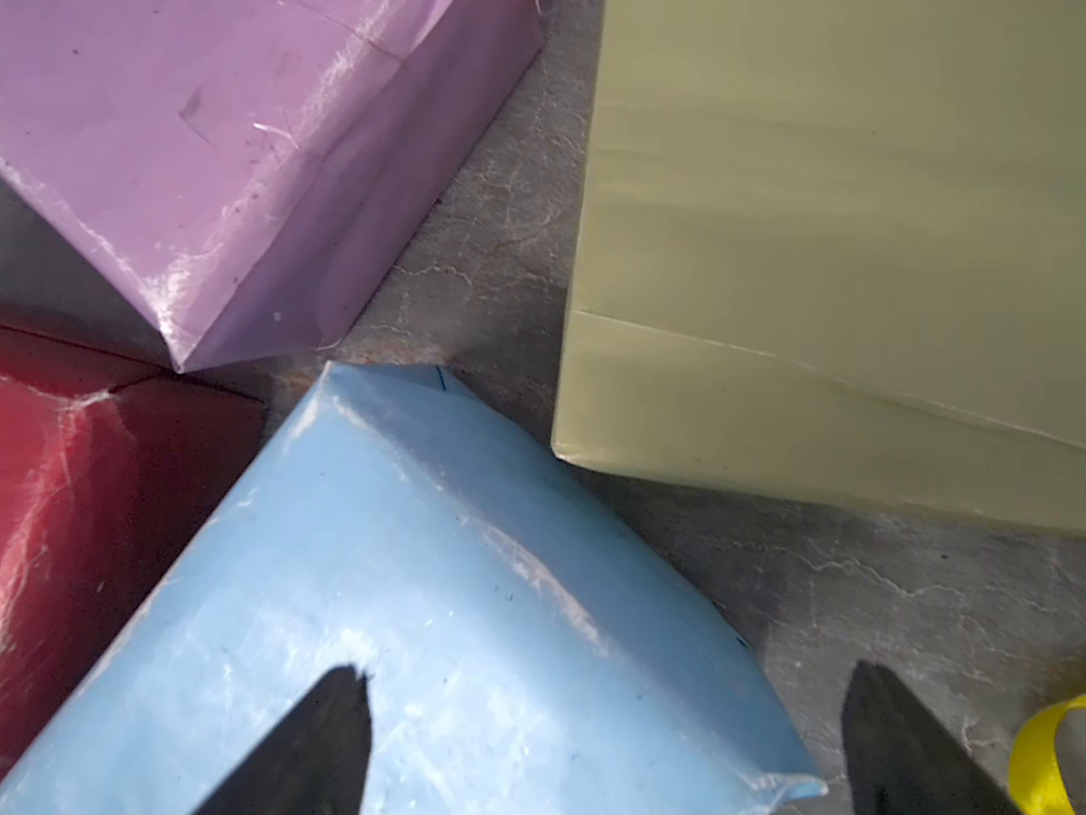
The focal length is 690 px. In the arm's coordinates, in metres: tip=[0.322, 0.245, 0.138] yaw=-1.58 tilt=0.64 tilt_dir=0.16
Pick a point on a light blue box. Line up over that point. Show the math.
Light blue box: at (591, 757)
Where the gripper would land: (635, 612)
Error right in the image ≈ -0.008 m
Error up in the image ≈ -0.023 m
Image right, in the arm's axes = (cos(yaw), sin(yaw)) = (cos(-1.58), sin(-1.58)) = (-0.009, -1.000)
Image up, in the arm's axes = (-sin(yaw), cos(yaw)) = (1.000, -0.009)
Move = error right × image right + error up × image up = -0.008 × (-0.009, -1.000) + (-0.023) × (1.000, -0.009) = (-0.023, 0.008) m
Goal = tip + move = (0.322, 0.245) + (-0.023, 0.008) = (0.299, 0.253) m
Length of the move = √((-0.023)² + 0.008²) = 0.024 m
Lined up to begin with (within 0.02 m)? 0.024 ≥ 0.02, so no
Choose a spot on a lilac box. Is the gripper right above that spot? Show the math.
Lilac box: at (211, 14)
Where the gripper would land: (635, 612)
Error right in the image ≈ -0.105 m
Error up in the image ≈ 0.133 m
Image right, in the arm's axes = (cos(yaw), sin(yaw)) = (cos(-1.58), sin(-1.58)) = (-0.009, -1.000)
Image up, in the arm's axes = (-sin(yaw), cos(yaw)) = (1.000, -0.009)
Move = error right × image right + error up × image up = -0.105 × (-0.009, -1.000) + 0.133 × (1.000, -0.009) = (0.134, 0.104) m
Goal = tip + move = (0.322, 0.245) + (0.134, 0.104) = (0.456, 0.349) m
Length of the move = √(0.134² + 0.104²) = 0.170 m
Lined up (within 0.02 m)? 0.170 ≥ 0.02, so no
